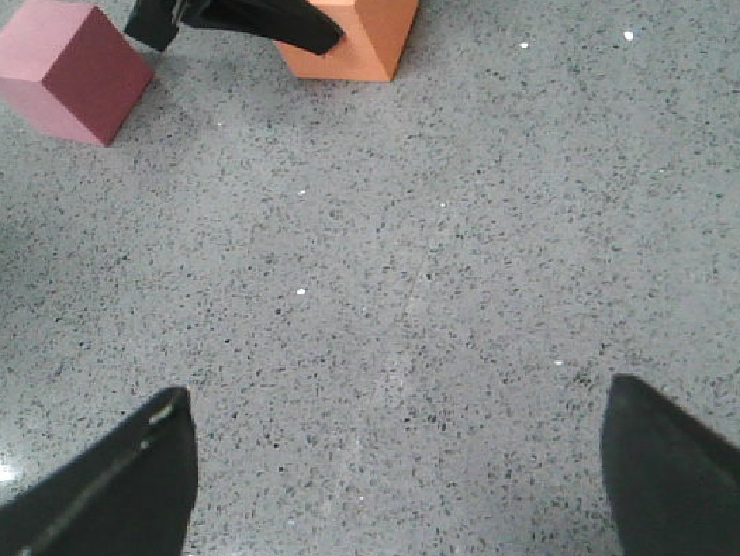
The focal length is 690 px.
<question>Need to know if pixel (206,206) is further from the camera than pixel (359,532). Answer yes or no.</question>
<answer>Yes.</answer>
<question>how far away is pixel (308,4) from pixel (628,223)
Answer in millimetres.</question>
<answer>188 millimeters.</answer>
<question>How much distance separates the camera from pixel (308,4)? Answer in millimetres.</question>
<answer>343 millimeters.</answer>
